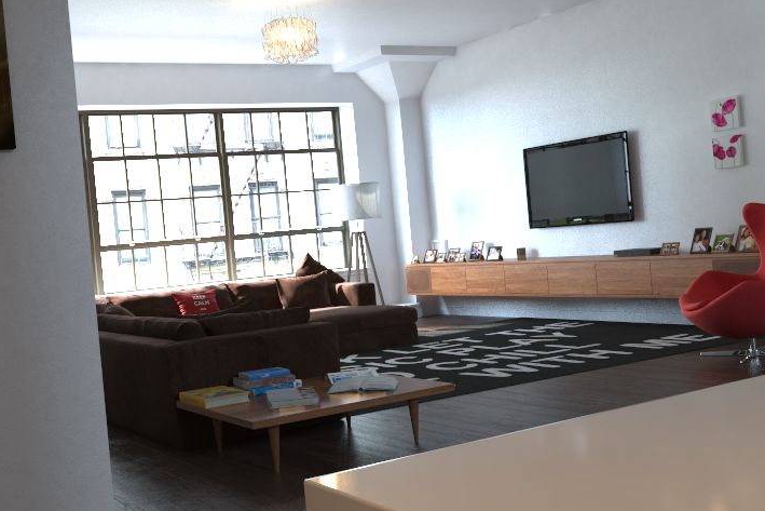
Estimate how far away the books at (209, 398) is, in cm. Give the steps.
Edges: (180, 401), (248, 391)
Real size ≈ 33.6 cm
Size in pixels = sqrt((248 - 180)^2 + (401 - 391)^2) = 69 px
Focal length ≈ 960 px
Distance = focal length * real size / size in pixels = 960 * 33.6 / 69 = 467.5 cm
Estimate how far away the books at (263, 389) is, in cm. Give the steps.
Edges: (233, 386), (301, 384)
Real size ≈ 34.9 cm
Size in pixels = sqrt((301 - 233)^2 + (386 - 384)^2) = 68 px
Distance = focal length * real size / size in pixels = 960 * 34.9 / 68 = 492.7 cm
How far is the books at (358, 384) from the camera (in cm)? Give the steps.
Edges: (331, 386), (399, 382)
Real size ≈ 33.6 cm
Size in pixels = sqrt((399 - 331)^2 + (386 - 382)^2) = 68 px
Distance = focal length * real size / size in pixels = 960 * 33.6 / 68 = 474.4 cm
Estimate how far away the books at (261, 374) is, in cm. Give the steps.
Edges: (238, 376), (290, 371)
Real size ≈ 27.0 cm
Size in pixels = sqrt((290 - 238)^2 + (376 - 371)^2) = 52 px
Distance = focal length * real size / size in pixels = 960 * 27.0 / 52 = 498.5 cm
